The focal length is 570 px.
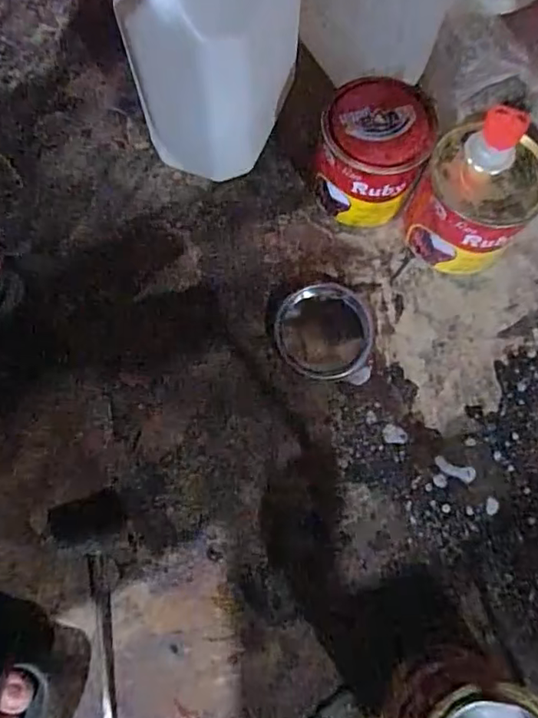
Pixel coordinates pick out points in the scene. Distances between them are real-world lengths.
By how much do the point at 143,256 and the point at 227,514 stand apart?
0.938 ft

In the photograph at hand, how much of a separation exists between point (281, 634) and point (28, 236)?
487 millimetres

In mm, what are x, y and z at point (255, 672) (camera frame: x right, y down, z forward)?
(-13, 265, 532)

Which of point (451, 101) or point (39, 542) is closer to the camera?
point (39, 542)

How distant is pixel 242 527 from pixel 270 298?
0.230 meters

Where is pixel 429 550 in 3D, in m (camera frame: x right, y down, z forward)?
(0.145, 0.171, 0.554)

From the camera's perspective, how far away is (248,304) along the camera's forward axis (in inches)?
24.19

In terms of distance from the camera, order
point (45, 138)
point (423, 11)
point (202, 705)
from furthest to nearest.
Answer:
point (45, 138), point (423, 11), point (202, 705)

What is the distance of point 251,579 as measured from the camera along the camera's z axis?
547 millimetres

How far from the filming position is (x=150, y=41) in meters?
0.458

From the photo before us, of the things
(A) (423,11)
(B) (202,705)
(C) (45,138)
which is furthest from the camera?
(C) (45,138)

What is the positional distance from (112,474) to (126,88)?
0.458 m

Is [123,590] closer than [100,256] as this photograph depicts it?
Yes

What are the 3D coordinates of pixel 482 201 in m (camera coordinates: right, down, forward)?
(0.202, -0.151, 0.533)

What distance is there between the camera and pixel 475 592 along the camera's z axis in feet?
1.788

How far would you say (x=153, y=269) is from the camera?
62.1 centimetres

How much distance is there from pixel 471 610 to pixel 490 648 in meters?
0.030

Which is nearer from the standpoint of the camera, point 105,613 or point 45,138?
point 105,613

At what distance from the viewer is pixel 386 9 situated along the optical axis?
587 mm

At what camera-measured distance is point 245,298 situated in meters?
0.617

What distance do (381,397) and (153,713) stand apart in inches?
13.43

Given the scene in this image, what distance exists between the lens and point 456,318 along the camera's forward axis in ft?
1.991

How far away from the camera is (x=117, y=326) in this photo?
602mm
